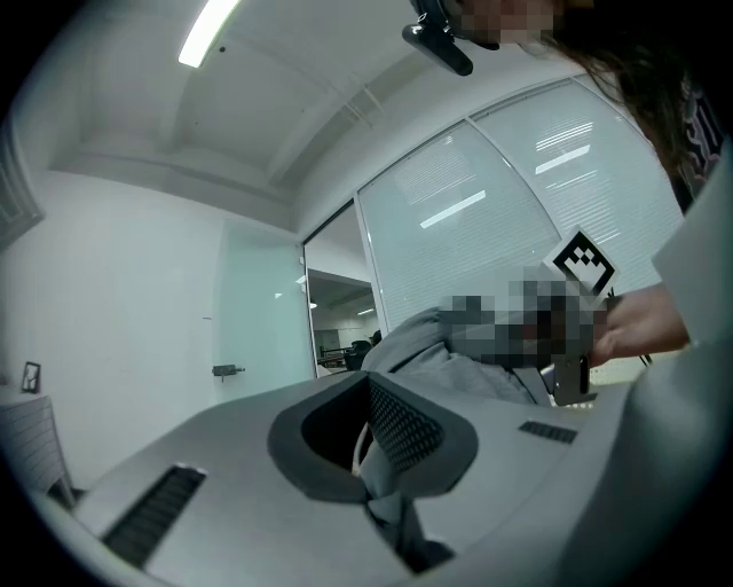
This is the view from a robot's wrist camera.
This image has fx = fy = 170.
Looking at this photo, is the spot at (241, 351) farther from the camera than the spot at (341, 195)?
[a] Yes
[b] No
b
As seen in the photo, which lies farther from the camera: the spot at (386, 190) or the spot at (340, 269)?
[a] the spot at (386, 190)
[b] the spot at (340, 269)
b
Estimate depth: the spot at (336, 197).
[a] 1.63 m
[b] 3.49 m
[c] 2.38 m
a
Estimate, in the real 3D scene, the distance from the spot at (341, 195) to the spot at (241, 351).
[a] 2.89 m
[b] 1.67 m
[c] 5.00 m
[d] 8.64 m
b
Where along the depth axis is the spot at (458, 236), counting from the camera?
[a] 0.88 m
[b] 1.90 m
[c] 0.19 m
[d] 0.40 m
a
